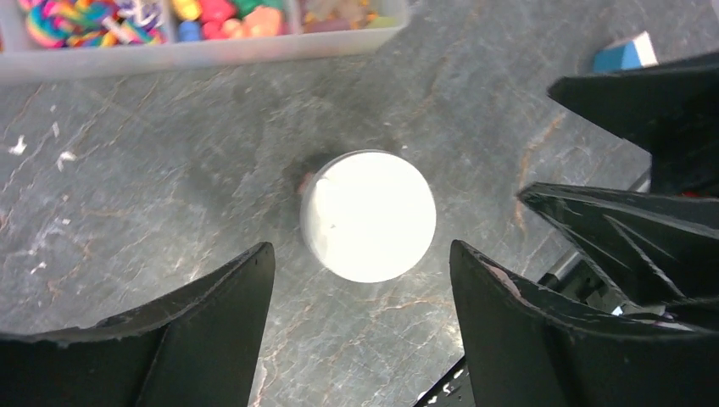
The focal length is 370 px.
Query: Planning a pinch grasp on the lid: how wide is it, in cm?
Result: About 8.8 cm.
